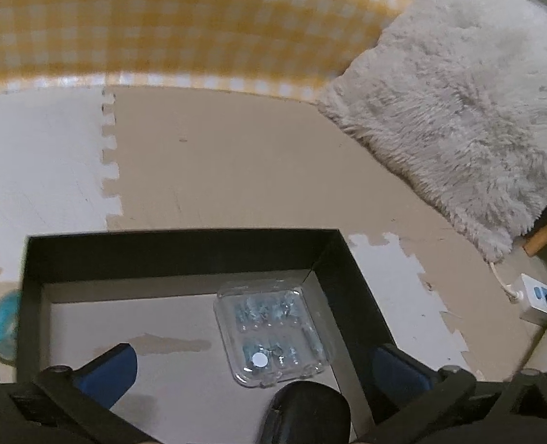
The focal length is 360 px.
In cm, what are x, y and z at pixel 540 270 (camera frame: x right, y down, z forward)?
(46.9, 6.8, 49.9)

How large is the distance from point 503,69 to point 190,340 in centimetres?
46.5

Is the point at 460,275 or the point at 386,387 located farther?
the point at 460,275

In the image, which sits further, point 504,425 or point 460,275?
point 460,275

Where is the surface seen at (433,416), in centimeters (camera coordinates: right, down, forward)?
(3.7, 4.3, 6.7)

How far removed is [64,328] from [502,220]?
0.503 meters

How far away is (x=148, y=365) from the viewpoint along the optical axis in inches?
7.87

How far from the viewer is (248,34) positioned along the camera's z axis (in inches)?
16.93

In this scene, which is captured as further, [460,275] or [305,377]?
[460,275]

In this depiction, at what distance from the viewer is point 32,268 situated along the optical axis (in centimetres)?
16.3

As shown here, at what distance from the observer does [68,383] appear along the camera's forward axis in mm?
77

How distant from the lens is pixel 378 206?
41.3 centimetres

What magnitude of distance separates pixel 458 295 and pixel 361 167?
20.6 centimetres

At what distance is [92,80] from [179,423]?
0.423 m

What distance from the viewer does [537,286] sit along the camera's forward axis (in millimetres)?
399

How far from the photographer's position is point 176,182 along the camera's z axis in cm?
32.7

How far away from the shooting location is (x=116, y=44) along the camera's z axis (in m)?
0.378

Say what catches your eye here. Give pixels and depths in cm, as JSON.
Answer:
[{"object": "yellow checked barrier", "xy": [112, 18], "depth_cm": 34.2}, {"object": "black open box", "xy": [179, 249], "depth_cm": 20.9}, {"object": "white power adapter", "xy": [539, 300], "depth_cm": 38.2}, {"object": "fluffy cushion", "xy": [469, 119], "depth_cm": 39.5}]
